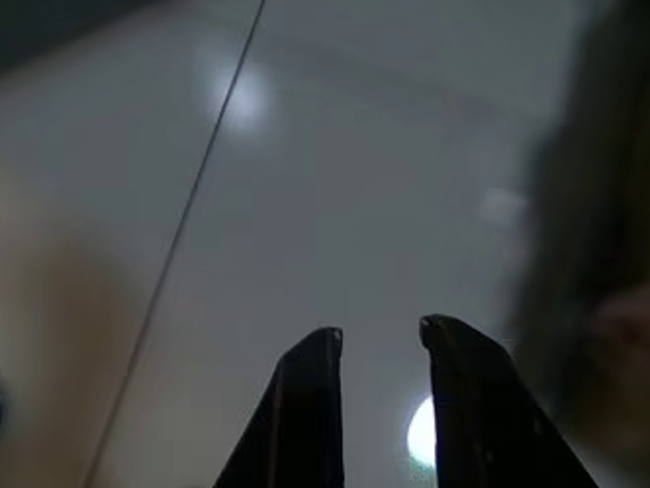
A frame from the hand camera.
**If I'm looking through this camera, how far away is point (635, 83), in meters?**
0.771

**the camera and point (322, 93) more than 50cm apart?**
yep

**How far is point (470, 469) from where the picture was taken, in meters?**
0.080

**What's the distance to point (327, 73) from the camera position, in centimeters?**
74.0

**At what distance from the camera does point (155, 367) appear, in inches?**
28.5

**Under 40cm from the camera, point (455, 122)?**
nope

